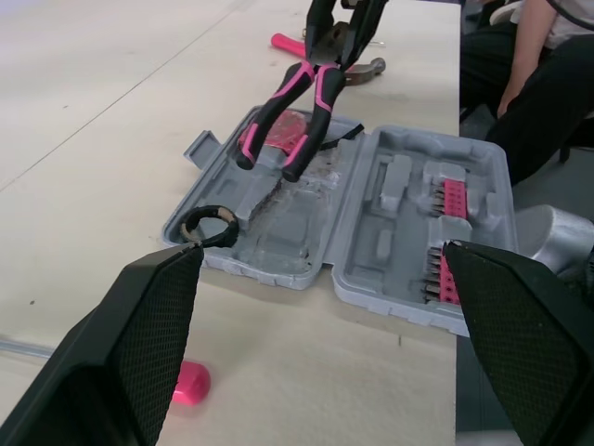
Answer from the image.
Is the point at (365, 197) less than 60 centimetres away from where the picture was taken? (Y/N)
Y
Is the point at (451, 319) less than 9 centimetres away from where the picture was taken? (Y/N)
N
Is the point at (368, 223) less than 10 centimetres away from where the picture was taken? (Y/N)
N
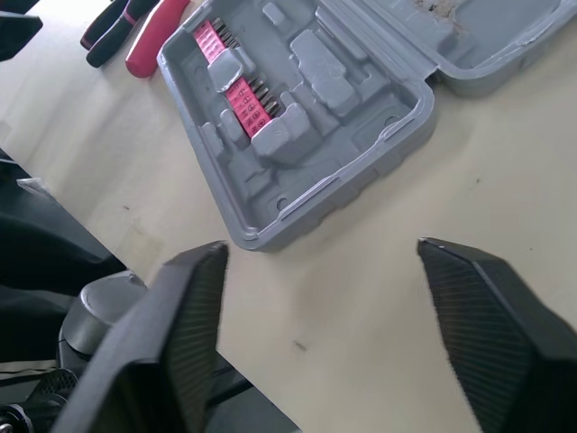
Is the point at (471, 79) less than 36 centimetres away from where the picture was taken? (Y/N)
Y
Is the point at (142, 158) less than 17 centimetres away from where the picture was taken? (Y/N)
N
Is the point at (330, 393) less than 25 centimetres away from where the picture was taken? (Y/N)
Y
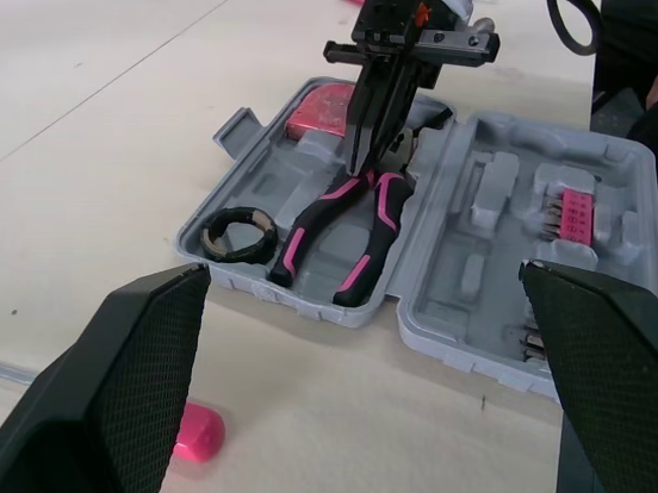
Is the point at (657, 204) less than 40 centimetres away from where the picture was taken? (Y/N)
Y
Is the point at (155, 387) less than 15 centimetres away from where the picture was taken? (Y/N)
Y
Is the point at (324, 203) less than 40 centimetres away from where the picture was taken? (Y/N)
Y
